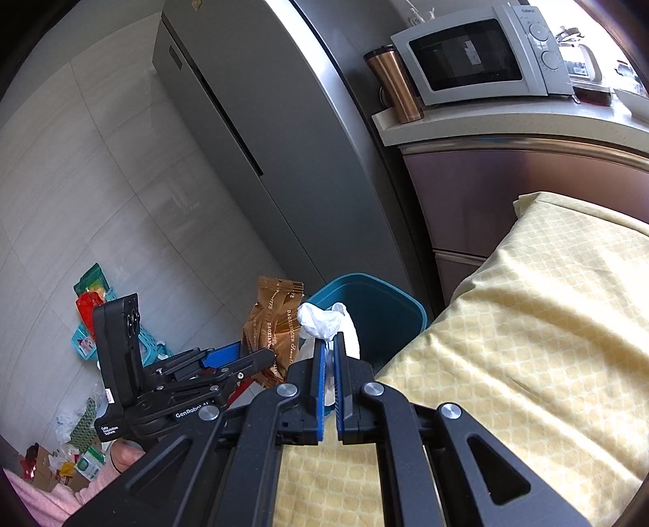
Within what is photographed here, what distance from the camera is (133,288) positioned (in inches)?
40.03

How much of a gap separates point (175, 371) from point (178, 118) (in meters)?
1.357

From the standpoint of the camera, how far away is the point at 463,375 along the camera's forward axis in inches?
5.62

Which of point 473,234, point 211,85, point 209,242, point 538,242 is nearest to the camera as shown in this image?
point 538,242

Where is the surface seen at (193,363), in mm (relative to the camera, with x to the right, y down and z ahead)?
(-137, 85, 221)

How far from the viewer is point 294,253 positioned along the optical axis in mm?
1189

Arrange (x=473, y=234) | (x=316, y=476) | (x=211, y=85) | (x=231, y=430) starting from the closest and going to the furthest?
(x=231, y=430), (x=316, y=476), (x=473, y=234), (x=211, y=85)

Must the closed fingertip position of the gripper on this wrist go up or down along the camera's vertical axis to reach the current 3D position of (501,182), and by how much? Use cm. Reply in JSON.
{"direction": "up", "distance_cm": 23.8}

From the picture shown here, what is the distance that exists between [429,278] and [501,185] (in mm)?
428

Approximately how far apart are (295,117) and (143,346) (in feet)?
3.540

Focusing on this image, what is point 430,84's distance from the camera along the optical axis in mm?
475

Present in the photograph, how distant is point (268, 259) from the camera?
1455 mm

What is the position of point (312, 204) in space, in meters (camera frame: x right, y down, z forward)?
(-0.045, -0.247, 0.781)

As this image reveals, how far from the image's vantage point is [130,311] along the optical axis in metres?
0.157

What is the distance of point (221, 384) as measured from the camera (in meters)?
0.166

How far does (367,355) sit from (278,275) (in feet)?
3.755

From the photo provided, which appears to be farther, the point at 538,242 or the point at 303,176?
the point at 303,176

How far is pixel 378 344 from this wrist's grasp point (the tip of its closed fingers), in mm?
307

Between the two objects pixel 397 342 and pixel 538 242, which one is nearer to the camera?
pixel 538 242

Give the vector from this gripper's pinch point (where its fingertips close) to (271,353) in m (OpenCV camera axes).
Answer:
(-0.050, 0.028, 0.084)

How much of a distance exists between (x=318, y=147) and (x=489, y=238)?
48.4cm

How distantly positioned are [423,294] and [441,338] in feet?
2.146

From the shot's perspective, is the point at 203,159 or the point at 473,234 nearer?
the point at 473,234

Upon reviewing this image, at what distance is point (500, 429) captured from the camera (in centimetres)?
10.2

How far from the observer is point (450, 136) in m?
0.399

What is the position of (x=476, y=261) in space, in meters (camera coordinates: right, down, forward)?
(0.403, -0.053, 0.585)

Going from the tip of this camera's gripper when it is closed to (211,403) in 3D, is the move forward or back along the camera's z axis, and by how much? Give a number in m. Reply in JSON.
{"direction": "forward", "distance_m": 0.023}
